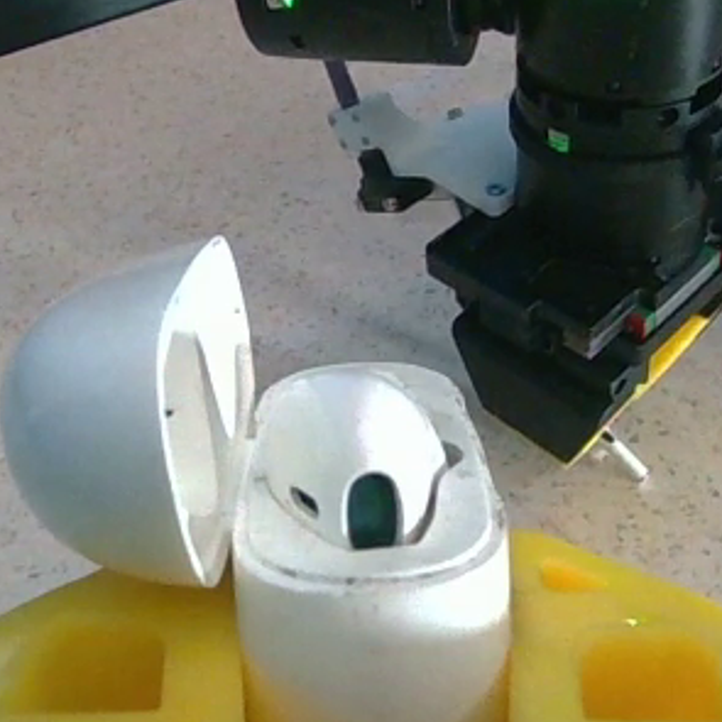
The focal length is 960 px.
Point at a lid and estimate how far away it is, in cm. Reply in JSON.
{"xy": [130, 383], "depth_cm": 6.3}
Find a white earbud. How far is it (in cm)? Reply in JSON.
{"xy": [353, 466], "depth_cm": 6.6}
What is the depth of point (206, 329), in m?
0.085
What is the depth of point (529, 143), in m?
0.268
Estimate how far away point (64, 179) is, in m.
0.514
